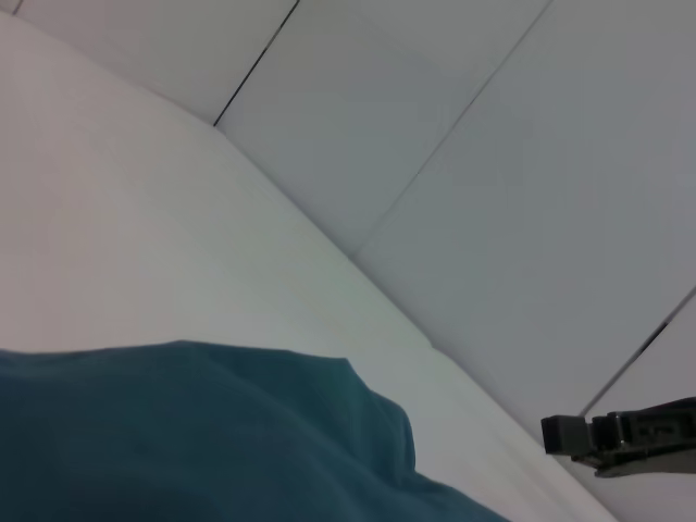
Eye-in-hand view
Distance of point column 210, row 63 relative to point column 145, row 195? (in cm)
My estimate is 56.0 centimeters.
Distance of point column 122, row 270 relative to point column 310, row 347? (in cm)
My estimate is 17.5 centimeters.
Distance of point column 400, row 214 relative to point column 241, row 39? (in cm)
My estimate is 41.4 centimeters.
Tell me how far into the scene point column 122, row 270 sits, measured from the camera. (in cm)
Close to 43.8 centimeters.
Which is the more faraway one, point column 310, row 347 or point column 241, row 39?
I'd go with point column 241, row 39.
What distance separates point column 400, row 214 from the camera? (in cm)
Depth: 96.8 centimeters.
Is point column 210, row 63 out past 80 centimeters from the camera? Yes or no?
Yes
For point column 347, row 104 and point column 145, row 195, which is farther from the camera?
The farther one is point column 347, row 104.
